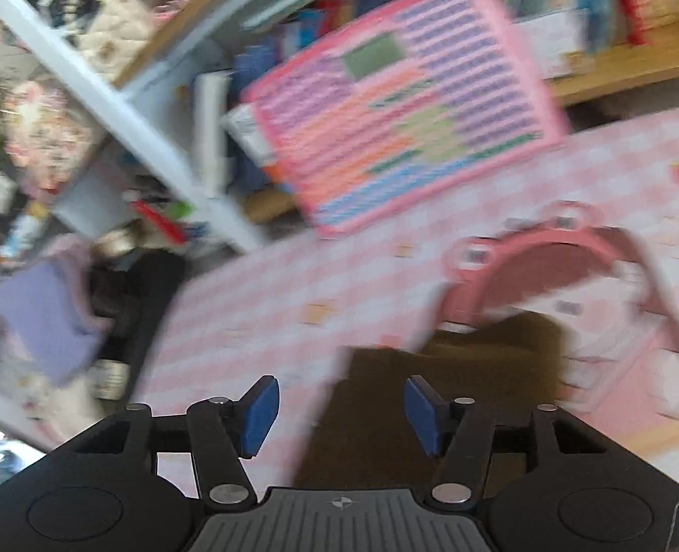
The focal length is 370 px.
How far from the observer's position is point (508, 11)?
0.32 m

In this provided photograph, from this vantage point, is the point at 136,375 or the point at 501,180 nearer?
the point at 501,180

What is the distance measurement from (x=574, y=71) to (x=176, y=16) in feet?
1.47

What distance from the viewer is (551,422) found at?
7.6 cm

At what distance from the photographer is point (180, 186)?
0.49 metres

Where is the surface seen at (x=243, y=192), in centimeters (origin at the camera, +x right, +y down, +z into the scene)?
(-15.5, -13.7, 59.1)

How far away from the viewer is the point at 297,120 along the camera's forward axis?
0.41 m

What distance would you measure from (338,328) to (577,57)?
0.41m

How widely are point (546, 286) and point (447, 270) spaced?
0.10 meters

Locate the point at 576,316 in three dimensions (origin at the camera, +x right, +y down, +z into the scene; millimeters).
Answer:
(172, 27, 234)

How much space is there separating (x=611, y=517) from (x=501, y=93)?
1.294ft

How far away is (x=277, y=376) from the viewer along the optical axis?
375 millimetres

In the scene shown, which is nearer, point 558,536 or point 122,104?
point 558,536

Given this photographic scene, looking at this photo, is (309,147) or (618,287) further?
(309,147)

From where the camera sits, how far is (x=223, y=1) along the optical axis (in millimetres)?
369

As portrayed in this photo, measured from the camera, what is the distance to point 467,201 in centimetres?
37.2

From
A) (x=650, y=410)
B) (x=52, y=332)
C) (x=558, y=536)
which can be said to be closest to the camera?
(x=558, y=536)

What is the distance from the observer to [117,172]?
81.8cm

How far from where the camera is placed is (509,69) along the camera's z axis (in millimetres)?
322

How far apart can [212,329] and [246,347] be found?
0.324 feet

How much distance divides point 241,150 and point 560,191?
408 mm

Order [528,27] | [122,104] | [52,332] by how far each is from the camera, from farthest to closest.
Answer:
[52,332] → [122,104] → [528,27]

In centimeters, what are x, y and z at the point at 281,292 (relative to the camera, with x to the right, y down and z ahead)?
(-7.1, 2.0, 46.2)
